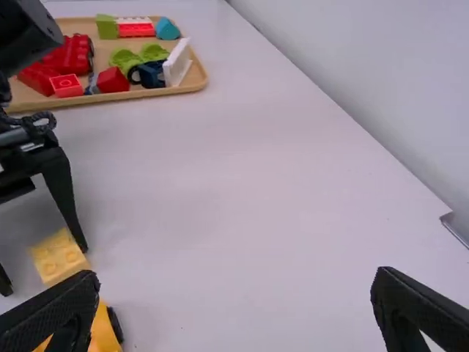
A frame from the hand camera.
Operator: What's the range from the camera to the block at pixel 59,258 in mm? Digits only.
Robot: 223
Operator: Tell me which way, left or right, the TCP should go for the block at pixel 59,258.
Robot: left
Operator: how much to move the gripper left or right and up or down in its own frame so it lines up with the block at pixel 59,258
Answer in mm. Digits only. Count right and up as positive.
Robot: -139, -81
